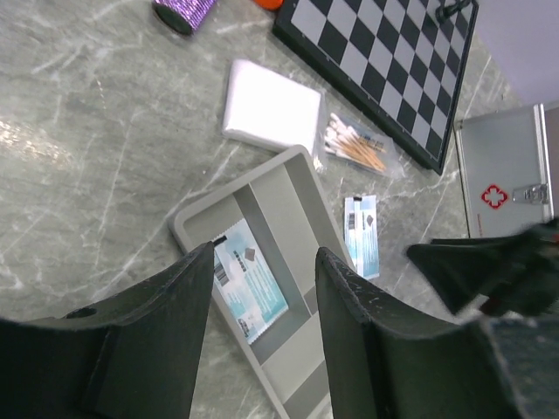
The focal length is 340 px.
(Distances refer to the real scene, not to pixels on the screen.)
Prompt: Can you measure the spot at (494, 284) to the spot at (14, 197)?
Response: 35.7 centimetres

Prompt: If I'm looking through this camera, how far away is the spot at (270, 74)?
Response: 31.1 centimetres

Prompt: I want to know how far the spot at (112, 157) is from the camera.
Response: 25.1 centimetres

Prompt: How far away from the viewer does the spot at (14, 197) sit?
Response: 21.7 centimetres

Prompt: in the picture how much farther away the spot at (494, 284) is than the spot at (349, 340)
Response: 19.8 centimetres

